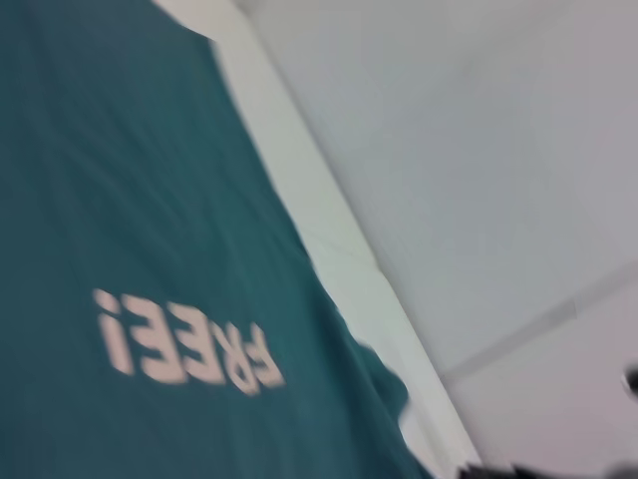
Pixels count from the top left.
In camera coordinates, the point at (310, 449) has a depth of 44.2 cm.
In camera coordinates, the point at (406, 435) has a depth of 63.1 cm.
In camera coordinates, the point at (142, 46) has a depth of 60.6 cm.
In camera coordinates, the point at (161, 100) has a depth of 57.0 cm.
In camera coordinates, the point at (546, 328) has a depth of 82.8 cm.
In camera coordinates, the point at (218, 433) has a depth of 36.2 cm.
